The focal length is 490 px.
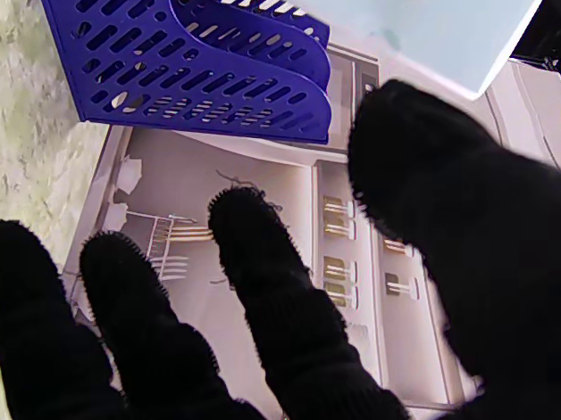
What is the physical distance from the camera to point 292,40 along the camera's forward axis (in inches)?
23.17

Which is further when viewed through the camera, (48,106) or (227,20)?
(227,20)

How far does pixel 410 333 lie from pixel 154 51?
568mm

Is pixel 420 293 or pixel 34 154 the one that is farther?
pixel 420 293

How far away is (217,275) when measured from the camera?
30.94 inches

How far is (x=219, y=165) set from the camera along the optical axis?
964 millimetres

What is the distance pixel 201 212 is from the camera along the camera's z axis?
0.872 metres

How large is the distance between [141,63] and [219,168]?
431mm

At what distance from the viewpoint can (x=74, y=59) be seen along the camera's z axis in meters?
0.516

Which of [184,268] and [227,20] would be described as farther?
[184,268]

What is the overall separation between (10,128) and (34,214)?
0.328 ft

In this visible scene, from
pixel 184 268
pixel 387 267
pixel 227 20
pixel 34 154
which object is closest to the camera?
pixel 34 154

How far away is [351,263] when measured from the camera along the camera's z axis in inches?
33.97

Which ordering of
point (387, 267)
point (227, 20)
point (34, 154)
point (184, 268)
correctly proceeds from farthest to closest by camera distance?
point (387, 267) → point (184, 268) → point (227, 20) → point (34, 154)

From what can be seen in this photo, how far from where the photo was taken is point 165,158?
37.40 inches

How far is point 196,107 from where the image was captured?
1.958 ft

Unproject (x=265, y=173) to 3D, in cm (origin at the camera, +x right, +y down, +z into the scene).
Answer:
(-3.1, -7.3, 98.1)

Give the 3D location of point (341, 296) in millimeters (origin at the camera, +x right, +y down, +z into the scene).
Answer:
(99, 142, 805)

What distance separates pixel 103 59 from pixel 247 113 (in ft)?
0.580

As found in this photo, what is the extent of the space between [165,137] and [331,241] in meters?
0.395

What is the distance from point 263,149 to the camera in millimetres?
1028

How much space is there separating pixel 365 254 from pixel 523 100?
78.3cm

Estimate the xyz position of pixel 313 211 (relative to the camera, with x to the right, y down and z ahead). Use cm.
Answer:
(6.1, 0.4, 93.4)
